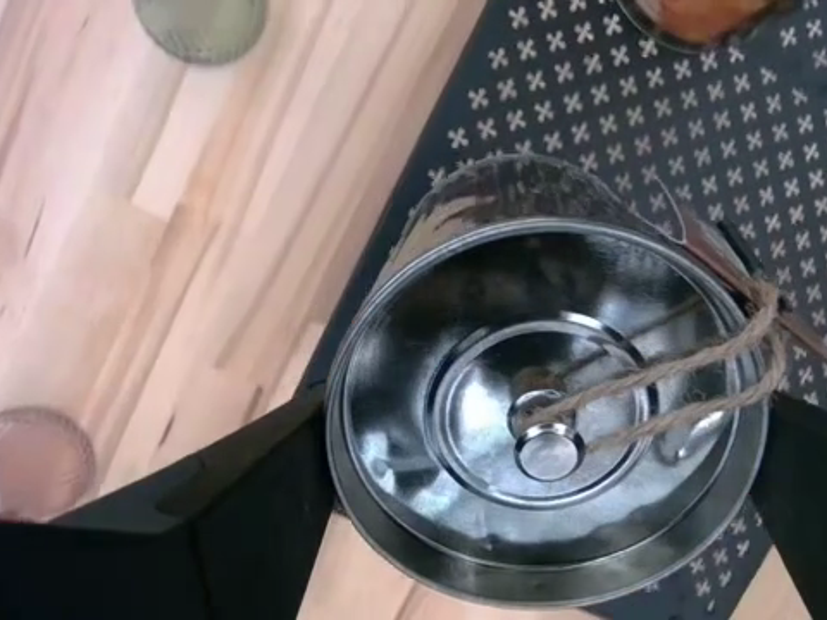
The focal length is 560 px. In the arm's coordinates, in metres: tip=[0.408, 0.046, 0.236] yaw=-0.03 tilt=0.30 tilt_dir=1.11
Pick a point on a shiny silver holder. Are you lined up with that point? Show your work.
Shiny silver holder: pixel (540, 429)
Where the gripper would land: (545, 412)
Offset right in the image ≈ -0.004 m
Offset up in the image ≈ 0.001 m
Image right, in the arm's axes = (cos(yaw), sin(yaw)) = (cos(-0.03), sin(-0.03)) = (1.000, -0.030)
Image up, in the arm's axes = (-sin(yaw), cos(yaw)) = (0.030, 1.000)
Move = offset right × image right + offset up × image up = -0.004 × (1.000, -0.030) + 0.001 × (0.030, 1.000) = (-0.004, 0.001) m
Target = tip + move = (0.408, 0.046) + (-0.004, 0.001) = (0.404, 0.047) m
Length of the move = √((-0.004)² + 0.001²) = 0.004 m
Lined up (within 0.02 m)? 0.004 < 0.02, so yes
